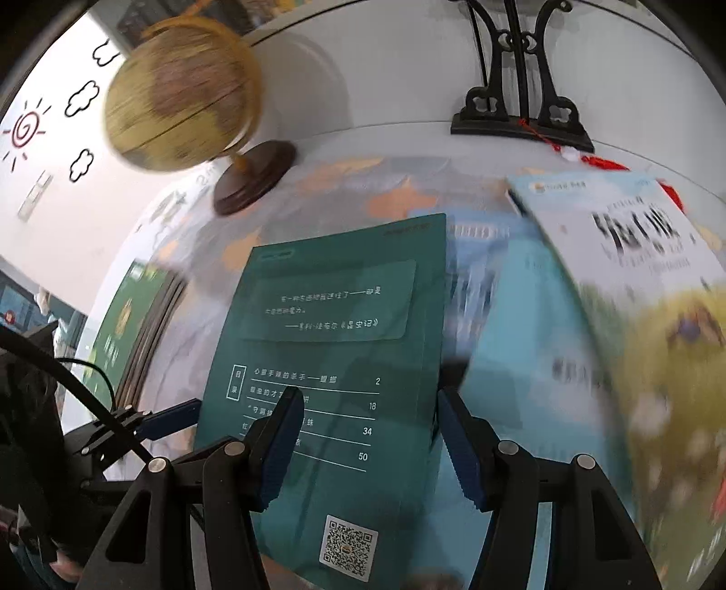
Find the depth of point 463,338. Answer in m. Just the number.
0.132

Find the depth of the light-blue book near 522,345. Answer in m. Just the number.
0.116

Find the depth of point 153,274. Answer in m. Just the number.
0.254

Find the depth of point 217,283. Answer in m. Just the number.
0.234

